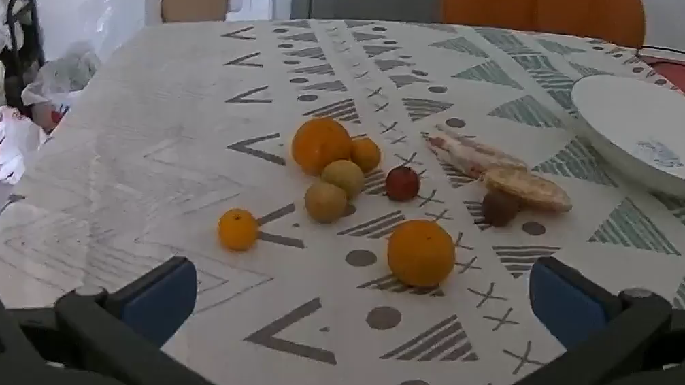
What's the large orange at pixel (320, 143)'s width? Answer in cm. A rough figure will do.
Answer:
4 centimetres
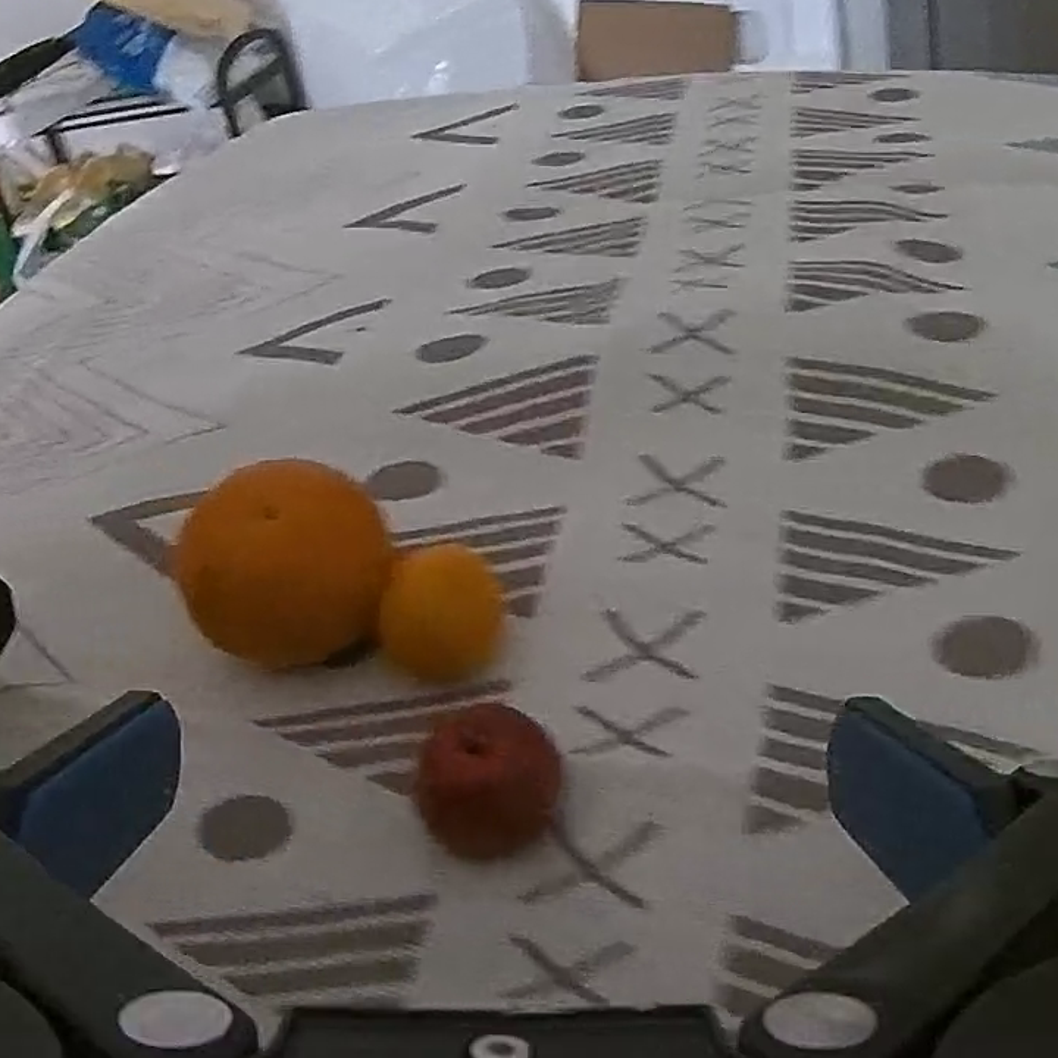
What's the red fruit at pixel (488, 767)'s width? Answer in cm. A rough figure will do.
Answer:
2 centimetres
